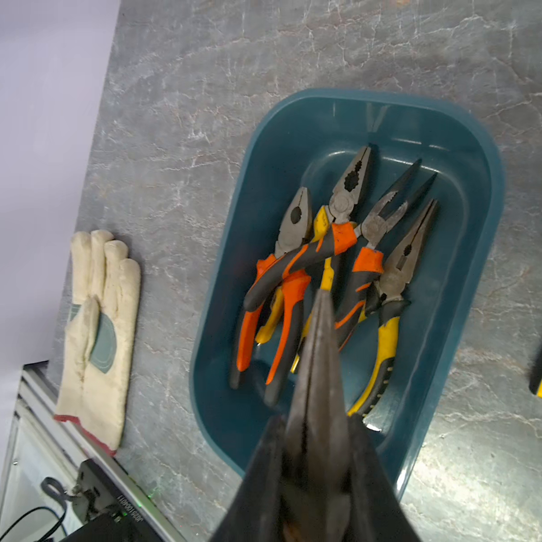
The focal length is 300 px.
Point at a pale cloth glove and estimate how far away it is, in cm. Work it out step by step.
Location: (99, 337)
Endpoints: (89, 435), (108, 232)
Apparent span = √((108 - 89)² + (435 - 232)²) = 204 px
Physical span ≈ 24.8 cm
Depth = focal length · physical span / apparent span = 300 · 24.8 / 204 = 36.5 cm
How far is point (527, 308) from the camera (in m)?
0.192
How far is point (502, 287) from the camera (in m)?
0.199
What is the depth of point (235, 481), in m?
0.294
